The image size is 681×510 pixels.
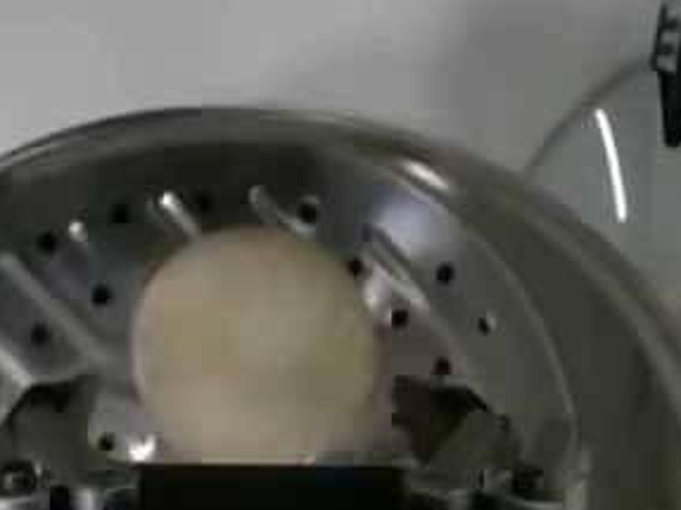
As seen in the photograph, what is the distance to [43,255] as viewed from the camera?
236mm

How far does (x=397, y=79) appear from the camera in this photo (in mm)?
420

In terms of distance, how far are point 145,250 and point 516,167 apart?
0.857 feet

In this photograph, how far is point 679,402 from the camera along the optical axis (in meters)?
0.237

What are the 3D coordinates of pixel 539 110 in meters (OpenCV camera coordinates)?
(0.107, -0.081, 0.449)

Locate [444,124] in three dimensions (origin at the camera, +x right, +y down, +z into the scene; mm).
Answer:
(54, -71, 433)

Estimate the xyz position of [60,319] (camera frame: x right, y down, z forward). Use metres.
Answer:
(-0.091, 0.021, 0.241)

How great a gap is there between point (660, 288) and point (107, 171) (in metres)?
0.353

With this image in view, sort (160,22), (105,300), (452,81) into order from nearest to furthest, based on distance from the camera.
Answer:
1. (105,300)
2. (160,22)
3. (452,81)

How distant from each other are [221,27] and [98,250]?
0.185 m

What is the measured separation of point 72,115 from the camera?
367 millimetres

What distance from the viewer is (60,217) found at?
235 mm

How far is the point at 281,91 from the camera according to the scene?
40.1cm

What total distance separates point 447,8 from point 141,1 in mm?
164

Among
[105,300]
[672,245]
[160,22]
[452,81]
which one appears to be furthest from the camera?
[672,245]

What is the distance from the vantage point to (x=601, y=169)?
459 mm

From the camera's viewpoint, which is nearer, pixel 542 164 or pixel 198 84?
pixel 198 84

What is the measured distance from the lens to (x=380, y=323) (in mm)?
278

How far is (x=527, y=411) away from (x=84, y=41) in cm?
25.9

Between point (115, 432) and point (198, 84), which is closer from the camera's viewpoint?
point (115, 432)

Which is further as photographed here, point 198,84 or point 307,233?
point 198,84

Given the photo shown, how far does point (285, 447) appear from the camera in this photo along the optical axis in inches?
8.65

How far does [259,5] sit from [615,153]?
216 millimetres
